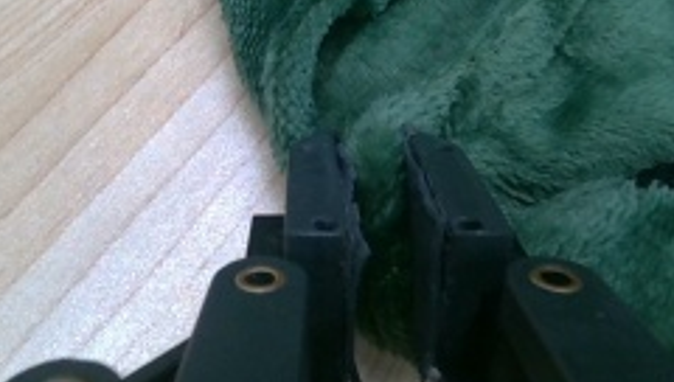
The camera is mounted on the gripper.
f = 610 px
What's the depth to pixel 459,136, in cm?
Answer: ~10.4 centimeters
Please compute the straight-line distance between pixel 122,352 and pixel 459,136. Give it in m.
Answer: ~0.071 meters
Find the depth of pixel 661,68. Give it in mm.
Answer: ~116 millimeters
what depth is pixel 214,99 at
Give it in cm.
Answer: ~12.6 centimeters
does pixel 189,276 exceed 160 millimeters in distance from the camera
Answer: no
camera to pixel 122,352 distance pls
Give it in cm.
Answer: ~11.0 centimeters
